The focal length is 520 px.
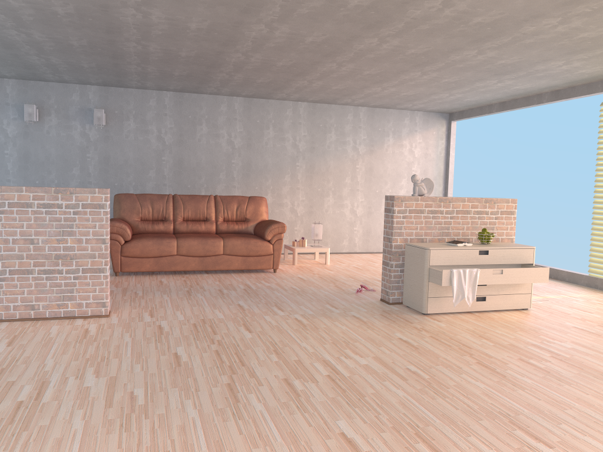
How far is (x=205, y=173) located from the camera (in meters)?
8.05

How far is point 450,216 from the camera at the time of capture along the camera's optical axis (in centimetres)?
519

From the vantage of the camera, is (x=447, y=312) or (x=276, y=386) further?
(x=447, y=312)

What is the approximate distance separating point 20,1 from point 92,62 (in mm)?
2041

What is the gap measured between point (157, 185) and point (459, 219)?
181 inches

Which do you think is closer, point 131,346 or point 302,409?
point 302,409

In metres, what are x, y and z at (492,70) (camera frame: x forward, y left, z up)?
(5.81, -2.13, 1.73)

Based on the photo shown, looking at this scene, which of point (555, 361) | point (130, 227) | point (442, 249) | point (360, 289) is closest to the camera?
point (555, 361)

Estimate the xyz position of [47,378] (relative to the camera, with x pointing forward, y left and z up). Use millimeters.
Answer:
(2955, 1435, -861)

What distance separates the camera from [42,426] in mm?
2380

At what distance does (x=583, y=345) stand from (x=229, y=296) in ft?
10.3

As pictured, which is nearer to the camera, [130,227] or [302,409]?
[302,409]

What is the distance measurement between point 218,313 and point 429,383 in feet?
6.84

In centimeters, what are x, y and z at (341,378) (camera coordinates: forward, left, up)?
(308, -23, -90)

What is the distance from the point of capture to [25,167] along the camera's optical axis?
24.0 ft

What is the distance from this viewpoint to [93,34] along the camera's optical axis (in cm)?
484

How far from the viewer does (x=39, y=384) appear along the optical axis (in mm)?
2860

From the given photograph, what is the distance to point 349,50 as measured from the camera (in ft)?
16.9

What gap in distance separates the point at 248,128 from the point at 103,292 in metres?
4.49

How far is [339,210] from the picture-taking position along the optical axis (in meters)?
8.75

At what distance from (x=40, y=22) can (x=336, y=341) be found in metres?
3.69

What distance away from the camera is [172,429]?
238 centimetres

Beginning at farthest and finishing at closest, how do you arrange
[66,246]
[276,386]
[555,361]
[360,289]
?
[360,289] > [66,246] > [555,361] > [276,386]
